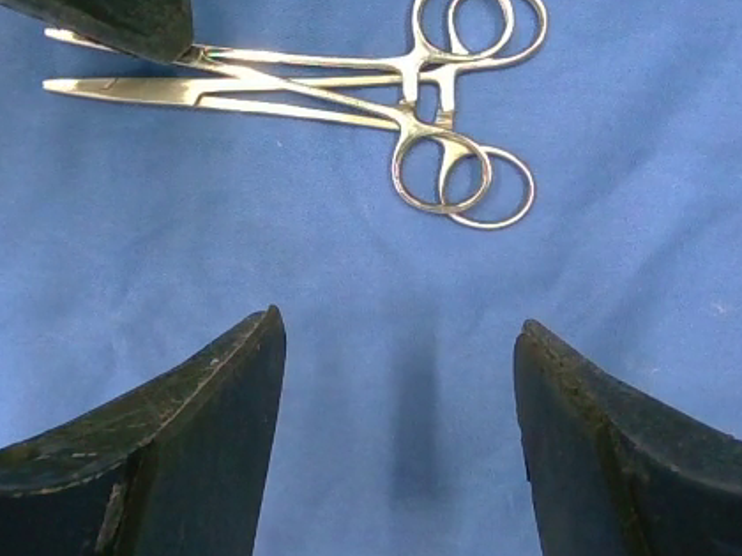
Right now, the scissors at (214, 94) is 92 millimeters from the gripper tips.
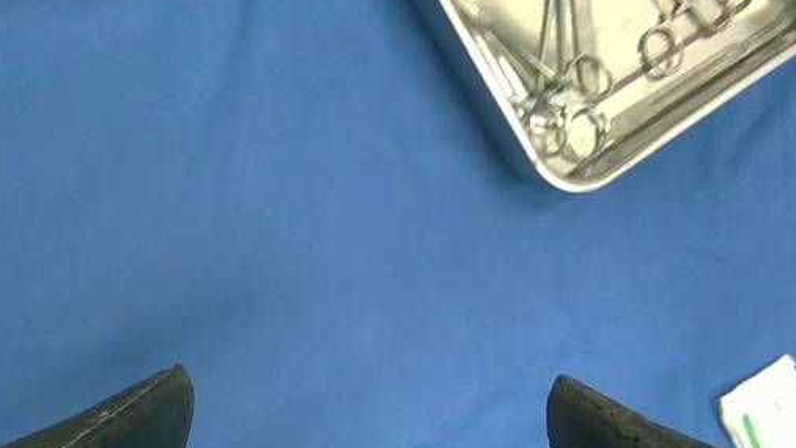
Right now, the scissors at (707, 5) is 348 millimeters from the gripper tips.
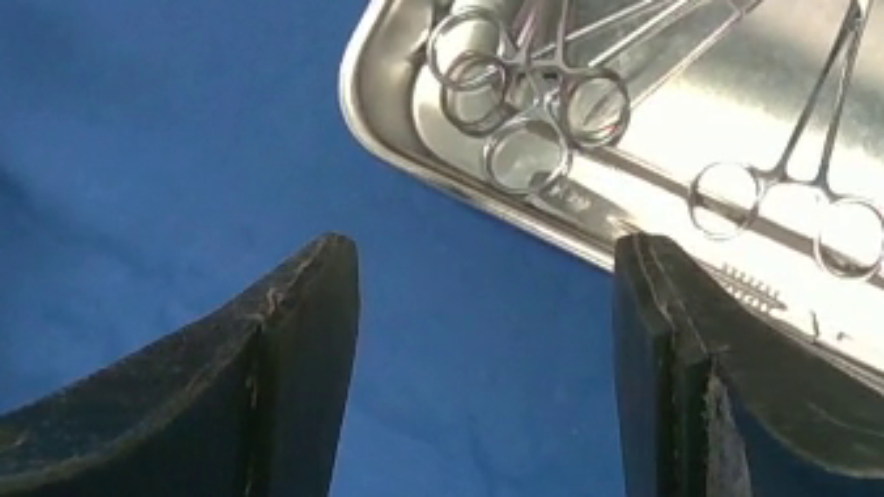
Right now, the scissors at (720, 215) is 203 millimeters from the gripper tips.
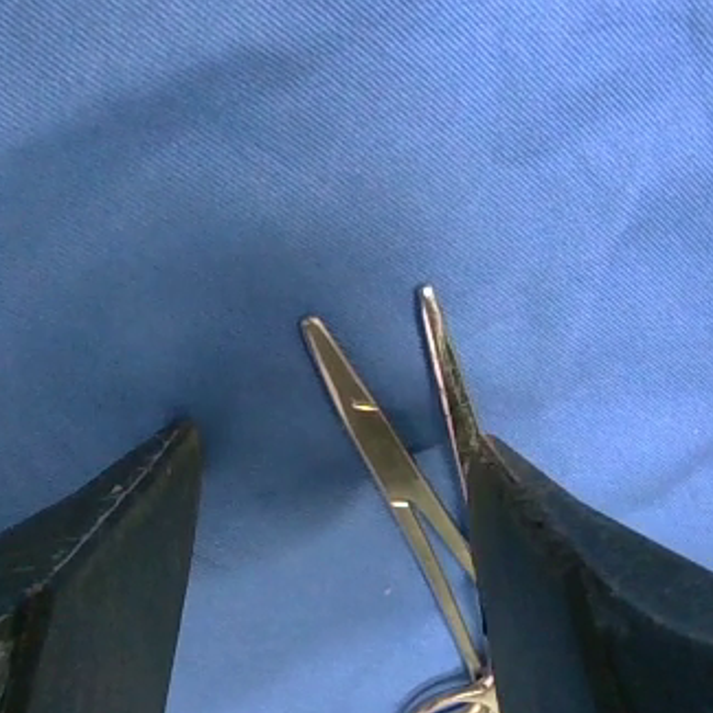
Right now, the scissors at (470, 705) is 88 millimeters from the gripper tips.
